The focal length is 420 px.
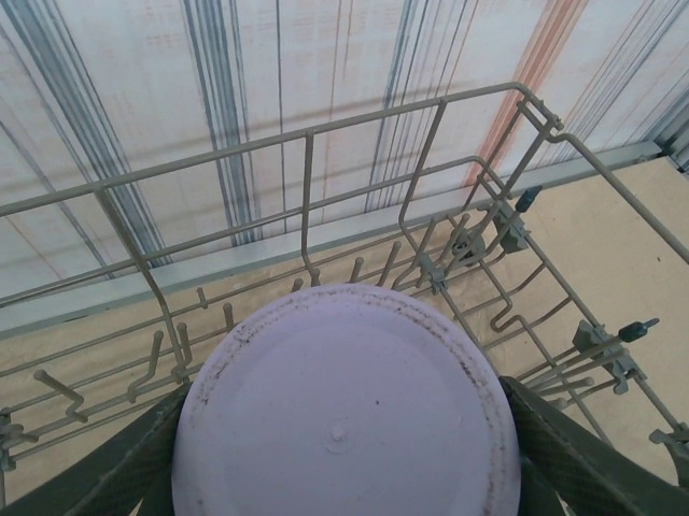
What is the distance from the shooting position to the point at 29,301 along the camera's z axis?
0.349m

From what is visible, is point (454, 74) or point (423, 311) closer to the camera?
point (423, 311)

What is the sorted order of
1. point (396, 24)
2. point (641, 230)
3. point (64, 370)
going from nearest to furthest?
point (396, 24)
point (64, 370)
point (641, 230)

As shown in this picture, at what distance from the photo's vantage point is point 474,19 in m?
0.297

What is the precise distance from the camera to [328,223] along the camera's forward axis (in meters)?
0.421

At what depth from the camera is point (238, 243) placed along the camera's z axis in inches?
15.76

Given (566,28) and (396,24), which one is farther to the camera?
(566,28)

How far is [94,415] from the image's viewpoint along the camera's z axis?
29.3 cm

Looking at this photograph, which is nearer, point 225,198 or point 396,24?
point 396,24

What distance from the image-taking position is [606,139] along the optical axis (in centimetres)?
50.8

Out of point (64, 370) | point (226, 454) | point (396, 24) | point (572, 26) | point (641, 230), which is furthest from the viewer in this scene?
point (641, 230)

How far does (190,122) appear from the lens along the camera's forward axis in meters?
0.278

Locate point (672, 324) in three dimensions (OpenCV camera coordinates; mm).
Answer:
(303, 63, 378)

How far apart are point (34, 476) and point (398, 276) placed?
0.961 ft

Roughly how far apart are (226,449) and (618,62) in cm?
48.4

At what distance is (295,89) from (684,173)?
20.05 inches

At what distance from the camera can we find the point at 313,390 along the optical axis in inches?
3.06

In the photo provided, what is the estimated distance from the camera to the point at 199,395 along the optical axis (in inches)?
3.07

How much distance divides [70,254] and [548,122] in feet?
1.187

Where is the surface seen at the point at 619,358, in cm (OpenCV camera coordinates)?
(17.7, 6.6, 26.3)

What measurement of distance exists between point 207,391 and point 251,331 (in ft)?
0.045

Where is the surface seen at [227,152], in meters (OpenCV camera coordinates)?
(-0.058, -0.053, 0.216)

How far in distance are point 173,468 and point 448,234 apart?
351mm
